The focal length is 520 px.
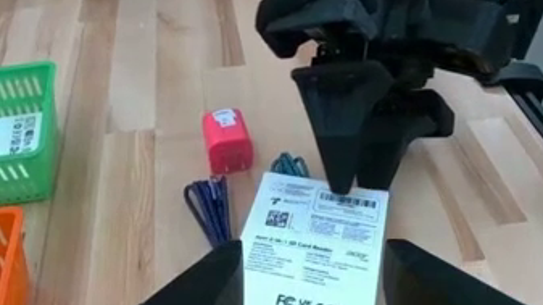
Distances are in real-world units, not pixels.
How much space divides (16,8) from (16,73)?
23.3 cm

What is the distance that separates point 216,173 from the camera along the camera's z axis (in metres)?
0.409

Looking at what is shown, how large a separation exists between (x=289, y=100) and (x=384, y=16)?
18.0cm

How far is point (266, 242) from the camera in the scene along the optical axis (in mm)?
309

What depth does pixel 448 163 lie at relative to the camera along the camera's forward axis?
0.418 metres

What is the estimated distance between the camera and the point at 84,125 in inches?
18.00

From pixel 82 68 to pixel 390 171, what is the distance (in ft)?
1.079

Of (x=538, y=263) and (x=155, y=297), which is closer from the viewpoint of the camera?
(x=155, y=297)

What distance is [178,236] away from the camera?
0.368 meters

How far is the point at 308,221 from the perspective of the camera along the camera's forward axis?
1.052 feet

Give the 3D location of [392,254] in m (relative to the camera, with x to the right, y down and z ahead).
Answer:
(0.023, 0.019, 0.097)

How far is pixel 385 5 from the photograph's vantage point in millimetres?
311

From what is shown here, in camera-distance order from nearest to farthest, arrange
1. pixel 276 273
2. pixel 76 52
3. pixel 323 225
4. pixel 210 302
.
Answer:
pixel 210 302 < pixel 276 273 < pixel 323 225 < pixel 76 52

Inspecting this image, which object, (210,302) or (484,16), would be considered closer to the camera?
(210,302)

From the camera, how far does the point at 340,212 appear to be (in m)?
0.326

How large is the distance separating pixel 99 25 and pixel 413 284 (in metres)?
0.563

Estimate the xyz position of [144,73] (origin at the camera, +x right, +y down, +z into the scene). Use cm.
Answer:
(-12.4, -7.7, 51.3)

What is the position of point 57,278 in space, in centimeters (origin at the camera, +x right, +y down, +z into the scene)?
(-14.3, 8.4, 34.4)

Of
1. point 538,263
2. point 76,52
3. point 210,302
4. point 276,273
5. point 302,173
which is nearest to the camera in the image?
point 210,302

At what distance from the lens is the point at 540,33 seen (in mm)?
2284

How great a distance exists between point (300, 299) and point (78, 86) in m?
0.329

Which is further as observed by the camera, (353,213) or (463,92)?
(463,92)

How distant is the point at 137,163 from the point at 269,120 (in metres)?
0.119
